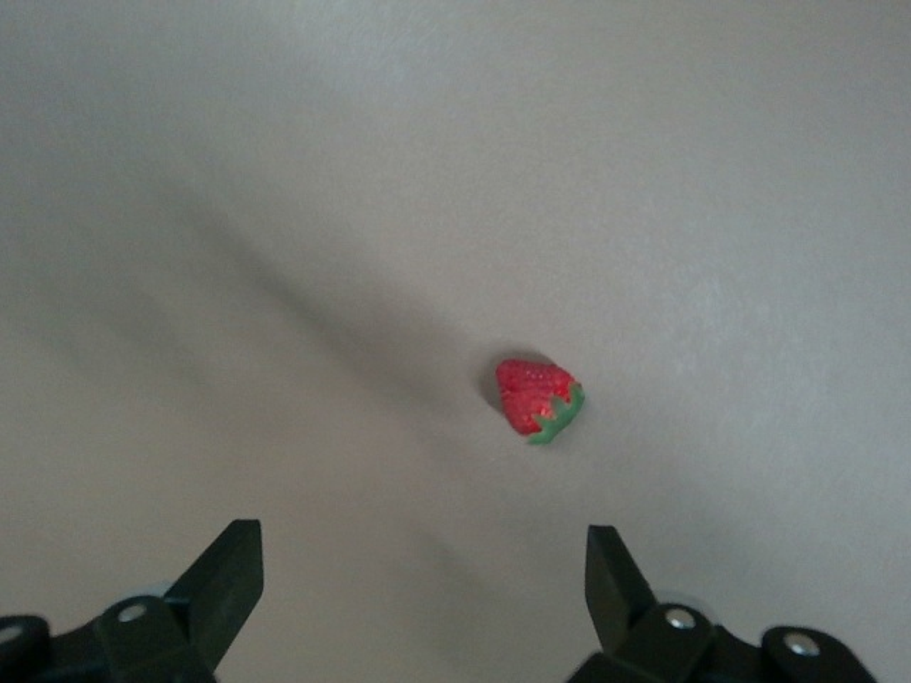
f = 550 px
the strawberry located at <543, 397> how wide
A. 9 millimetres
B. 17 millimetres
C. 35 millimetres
C
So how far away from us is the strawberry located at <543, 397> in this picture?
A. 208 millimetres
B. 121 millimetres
A
